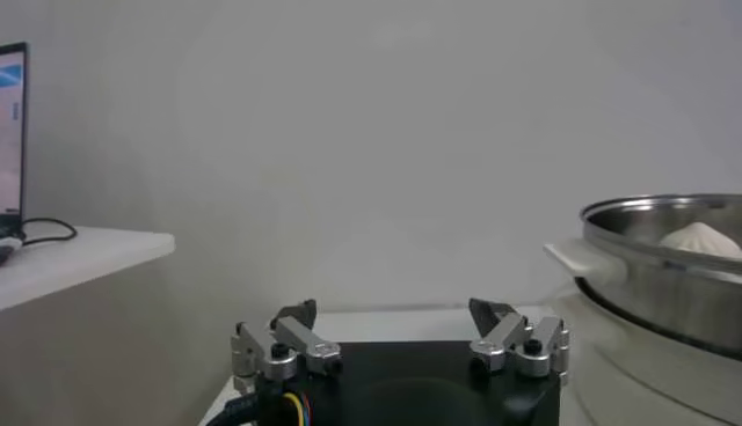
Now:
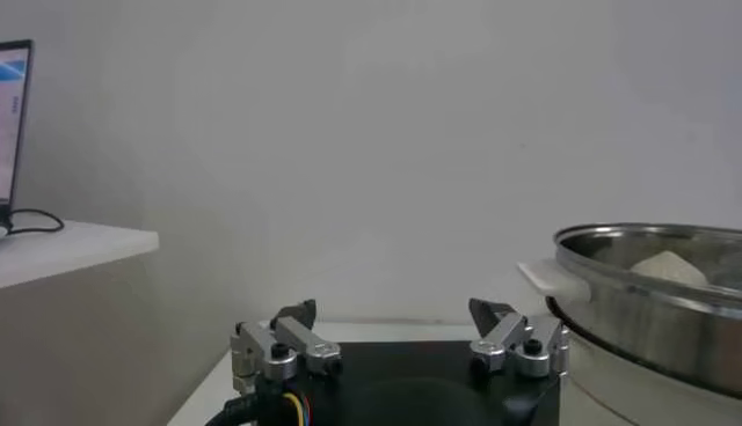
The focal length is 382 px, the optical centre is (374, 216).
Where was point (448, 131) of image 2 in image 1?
[458, 111]
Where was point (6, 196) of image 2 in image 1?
[15, 206]
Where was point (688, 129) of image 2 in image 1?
[710, 93]
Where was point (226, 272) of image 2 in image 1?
[241, 269]
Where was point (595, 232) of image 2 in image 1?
[622, 206]
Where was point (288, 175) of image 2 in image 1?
[297, 167]
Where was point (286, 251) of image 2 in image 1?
[300, 244]
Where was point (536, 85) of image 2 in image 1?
[548, 57]
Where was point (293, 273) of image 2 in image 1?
[309, 266]
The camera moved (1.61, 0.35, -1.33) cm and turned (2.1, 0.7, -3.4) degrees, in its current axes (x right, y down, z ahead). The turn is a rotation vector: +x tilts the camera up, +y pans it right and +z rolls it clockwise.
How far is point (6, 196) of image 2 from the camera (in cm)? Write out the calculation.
In image 1: (15, 206)
Lens distortion: small
Corrected for the turn = (15, 206) rotated by (-2.1, -0.7, 3.4) degrees = (7, 198)
Disparity in y = 198 − 196 = 2 px, too small to triangulate
Estimated depth ≈ 49.6 cm
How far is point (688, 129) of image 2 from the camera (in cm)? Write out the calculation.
In image 1: (710, 93)
Lens distortion: small
Corrected for the turn = (710, 93) rotated by (-2.1, -0.7, 3.4) degrees = (705, 129)
Disparity in x = 705 − 688 = 17 px
Pixels from centre = 705 − 374 = 331 px
Depth = (focal length × move right − pixels from centre × move ahead) / disparity = (382 × 1.61 − 331 × (-1.33)) / 17 = (615.02 − (-440.23)) / 17 = 1055.25 / 17 = 62.1 cm
